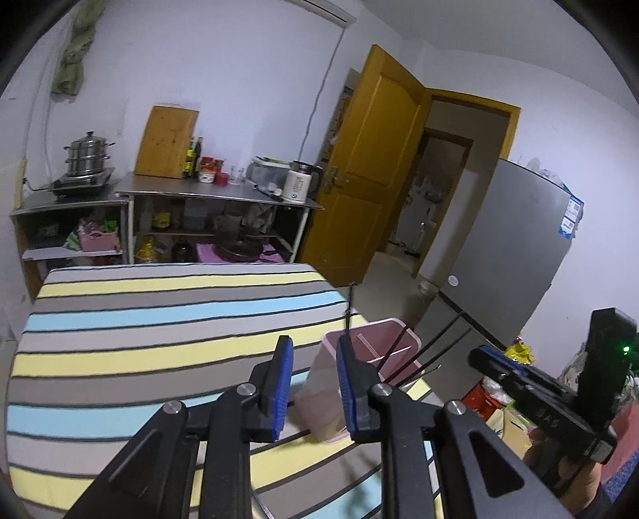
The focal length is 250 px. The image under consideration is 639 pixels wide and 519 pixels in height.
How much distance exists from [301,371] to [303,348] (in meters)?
0.056

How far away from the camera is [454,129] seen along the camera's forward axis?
2342mm

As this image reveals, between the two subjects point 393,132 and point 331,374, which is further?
point 393,132

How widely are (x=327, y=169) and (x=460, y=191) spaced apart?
1994 mm

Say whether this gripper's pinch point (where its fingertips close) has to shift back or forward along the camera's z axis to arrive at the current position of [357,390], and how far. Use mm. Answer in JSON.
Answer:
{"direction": "back", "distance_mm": 50}

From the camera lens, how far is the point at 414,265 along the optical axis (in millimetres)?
3569

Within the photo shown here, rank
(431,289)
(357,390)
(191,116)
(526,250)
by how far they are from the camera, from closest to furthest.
(357,390) < (526,250) < (191,116) < (431,289)

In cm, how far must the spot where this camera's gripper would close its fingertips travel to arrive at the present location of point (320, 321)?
41.4

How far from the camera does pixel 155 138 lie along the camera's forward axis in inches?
40.90

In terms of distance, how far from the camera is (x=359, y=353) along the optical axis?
0.332 metres

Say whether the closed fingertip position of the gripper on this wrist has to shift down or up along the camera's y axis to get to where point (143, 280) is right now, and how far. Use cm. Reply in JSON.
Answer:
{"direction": "up", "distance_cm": 3.1}

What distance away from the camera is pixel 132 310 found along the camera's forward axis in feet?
1.207

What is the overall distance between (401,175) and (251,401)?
7.039 ft

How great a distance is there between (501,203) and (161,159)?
72.19 inches

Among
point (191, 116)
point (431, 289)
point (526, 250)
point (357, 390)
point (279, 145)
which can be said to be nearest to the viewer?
point (357, 390)

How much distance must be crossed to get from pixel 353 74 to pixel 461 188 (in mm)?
1872

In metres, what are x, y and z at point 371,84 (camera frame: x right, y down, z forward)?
(0.362, -1.283, 1.211)

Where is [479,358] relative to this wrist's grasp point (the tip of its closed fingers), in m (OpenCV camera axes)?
(0.144, 0.035, 0.042)

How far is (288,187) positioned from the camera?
133.5 cm

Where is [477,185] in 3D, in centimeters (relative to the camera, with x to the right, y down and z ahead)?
(188.4, -108.8, 227.7)

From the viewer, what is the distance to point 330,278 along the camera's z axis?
2072 mm

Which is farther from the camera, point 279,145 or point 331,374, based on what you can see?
point 279,145

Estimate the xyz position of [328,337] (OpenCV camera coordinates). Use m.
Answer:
(0.014, 0.072, 0.294)

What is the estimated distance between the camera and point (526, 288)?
791 millimetres

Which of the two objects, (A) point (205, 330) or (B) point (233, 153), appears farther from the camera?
(B) point (233, 153)

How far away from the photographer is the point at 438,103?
2.414 m

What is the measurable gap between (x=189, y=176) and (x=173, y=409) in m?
1.577
